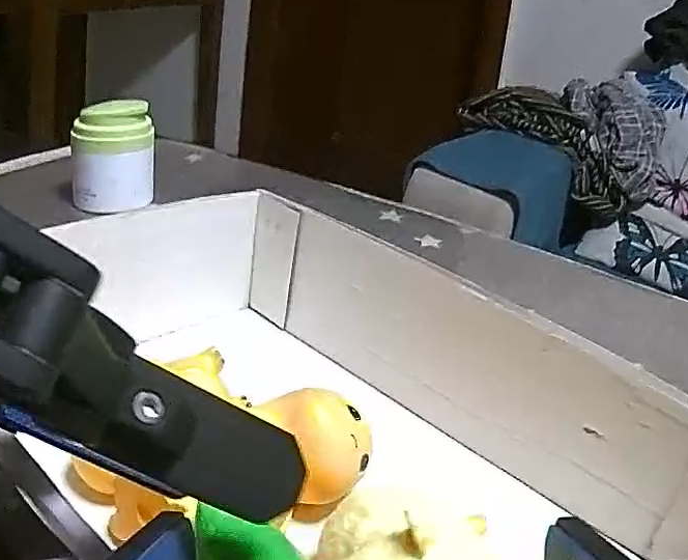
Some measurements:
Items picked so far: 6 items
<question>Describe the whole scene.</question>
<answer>A shallow white box on a grey surface with white stars holds soft-looking yellow and orange toys, one with a simple face, along with something green. Black gripper parts reach in from the left and bottom edges, and a white jar with a green lid stands behind the box. In the background there is a dark brown door, a blue and grey object, and a pile of patterned fabrics.</answer>
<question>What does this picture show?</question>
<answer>A robot gripper reaches over a white box containing yellow and orange toys, with a jar standing on the surface behind it.</answer>
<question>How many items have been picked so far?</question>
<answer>So far, 6 items have been picked.</answer>
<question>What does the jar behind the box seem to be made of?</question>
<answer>Plastic</answer>
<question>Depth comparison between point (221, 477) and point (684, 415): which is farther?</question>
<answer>point (684, 415)</answer>
